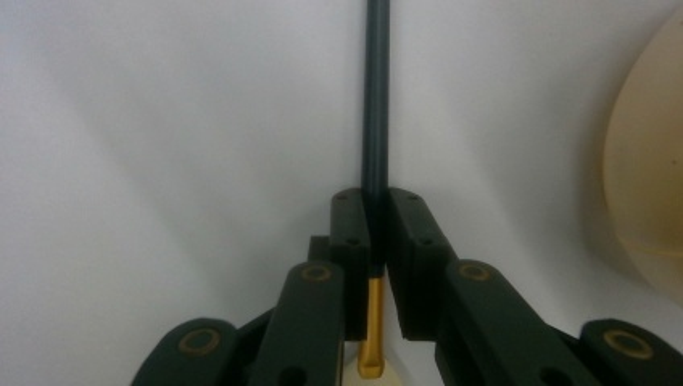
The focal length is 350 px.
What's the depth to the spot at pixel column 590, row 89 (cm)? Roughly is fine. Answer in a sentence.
From the viewpoint of this photo, the spot at pixel column 590, row 89 is 10 cm away.
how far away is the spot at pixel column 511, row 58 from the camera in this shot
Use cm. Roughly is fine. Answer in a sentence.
The camera is separated from the spot at pixel column 511, row 58 by 10 cm.
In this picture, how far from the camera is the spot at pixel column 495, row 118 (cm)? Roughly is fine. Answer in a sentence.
From the lens, the spot at pixel column 495, row 118 is about 11 cm away.
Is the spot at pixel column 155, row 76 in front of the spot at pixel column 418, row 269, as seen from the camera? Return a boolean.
False
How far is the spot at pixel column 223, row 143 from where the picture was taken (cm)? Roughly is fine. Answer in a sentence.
The photo places the spot at pixel column 223, row 143 at a depth of 11 cm.
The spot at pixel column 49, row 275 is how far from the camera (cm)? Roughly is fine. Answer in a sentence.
The camera depth at the spot at pixel column 49, row 275 is 12 cm.
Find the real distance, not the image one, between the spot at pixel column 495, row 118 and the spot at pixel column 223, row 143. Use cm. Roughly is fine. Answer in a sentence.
The Euclidean distance from the spot at pixel column 495, row 118 to the spot at pixel column 223, row 143 measures 8 cm.
